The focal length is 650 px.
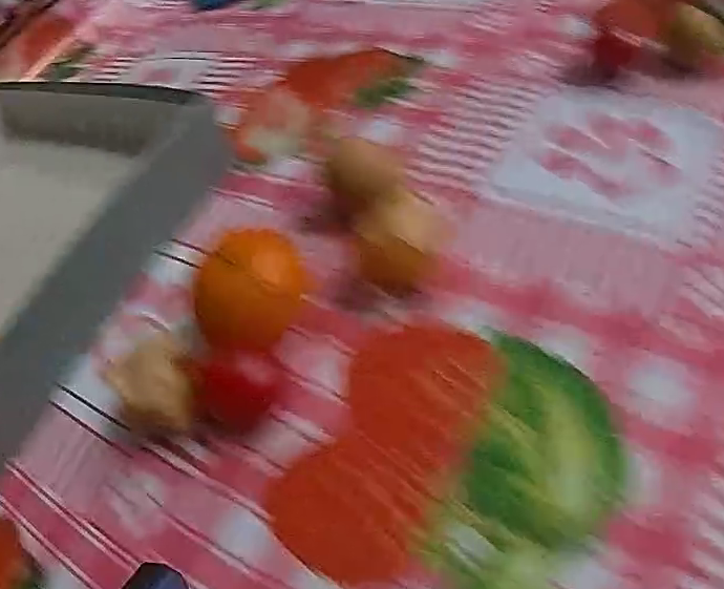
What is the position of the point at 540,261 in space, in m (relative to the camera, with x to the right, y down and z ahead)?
(0.052, -0.010, 0.184)

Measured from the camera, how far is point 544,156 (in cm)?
21.2

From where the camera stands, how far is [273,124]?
27.1 centimetres

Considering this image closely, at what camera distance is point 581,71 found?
0.239 metres

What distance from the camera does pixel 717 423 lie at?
0.454 feet

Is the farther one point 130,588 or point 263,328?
point 263,328

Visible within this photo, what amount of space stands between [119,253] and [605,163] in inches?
6.72

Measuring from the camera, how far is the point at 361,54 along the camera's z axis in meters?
0.289

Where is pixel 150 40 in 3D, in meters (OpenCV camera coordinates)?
(-0.140, -0.167, 0.383)

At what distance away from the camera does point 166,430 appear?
0.173 meters

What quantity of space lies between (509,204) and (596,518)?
106mm

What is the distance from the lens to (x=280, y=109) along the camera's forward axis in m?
0.276

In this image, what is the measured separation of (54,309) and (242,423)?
8.2 centimetres

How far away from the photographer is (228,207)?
0.242 m

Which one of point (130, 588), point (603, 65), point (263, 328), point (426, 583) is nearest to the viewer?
point (130, 588)

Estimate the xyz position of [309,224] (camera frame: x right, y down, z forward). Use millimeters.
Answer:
(-19, -24, 223)

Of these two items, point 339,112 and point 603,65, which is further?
point 339,112

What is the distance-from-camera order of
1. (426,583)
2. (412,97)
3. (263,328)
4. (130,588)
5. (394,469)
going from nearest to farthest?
(130,588) < (426,583) < (394,469) < (263,328) < (412,97)

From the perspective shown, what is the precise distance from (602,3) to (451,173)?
0.139 meters

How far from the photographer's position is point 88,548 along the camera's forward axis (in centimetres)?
16.9

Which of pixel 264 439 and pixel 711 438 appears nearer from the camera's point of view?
pixel 711 438
